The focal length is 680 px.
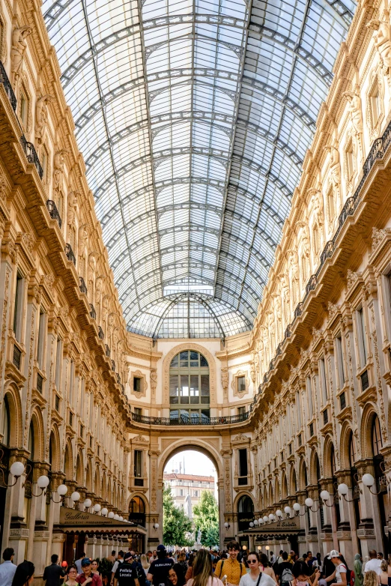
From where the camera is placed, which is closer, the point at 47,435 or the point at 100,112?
the point at 47,435

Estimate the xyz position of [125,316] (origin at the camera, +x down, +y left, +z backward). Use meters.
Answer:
(2.13, 6.34, -61.22)

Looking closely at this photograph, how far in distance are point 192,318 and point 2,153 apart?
48071mm

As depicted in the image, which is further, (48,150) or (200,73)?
(200,73)

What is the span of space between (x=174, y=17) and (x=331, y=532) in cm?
2344

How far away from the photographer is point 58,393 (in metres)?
25.9

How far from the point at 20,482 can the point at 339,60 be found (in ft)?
57.4

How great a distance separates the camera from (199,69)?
35531 millimetres

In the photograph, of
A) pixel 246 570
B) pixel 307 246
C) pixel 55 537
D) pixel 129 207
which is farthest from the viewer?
pixel 129 207

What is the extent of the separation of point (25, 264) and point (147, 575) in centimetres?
1151

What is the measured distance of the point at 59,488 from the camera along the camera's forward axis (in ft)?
76.3

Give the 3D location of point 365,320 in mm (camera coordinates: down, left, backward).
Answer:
(879, -5478, -21750)

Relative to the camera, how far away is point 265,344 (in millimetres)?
49625

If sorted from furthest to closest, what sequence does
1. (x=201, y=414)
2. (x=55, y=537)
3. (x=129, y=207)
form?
(x=201, y=414)
(x=129, y=207)
(x=55, y=537)

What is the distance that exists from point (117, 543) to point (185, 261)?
87.7 feet

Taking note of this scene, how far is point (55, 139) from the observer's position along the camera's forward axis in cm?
2627

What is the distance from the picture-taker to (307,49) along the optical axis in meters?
28.8

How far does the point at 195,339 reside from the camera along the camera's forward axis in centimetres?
6319

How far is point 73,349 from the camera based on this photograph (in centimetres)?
3028

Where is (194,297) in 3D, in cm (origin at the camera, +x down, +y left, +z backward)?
(40, 11, -6575)

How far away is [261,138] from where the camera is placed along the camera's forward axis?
3791 cm

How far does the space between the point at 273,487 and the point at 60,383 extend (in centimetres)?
2141
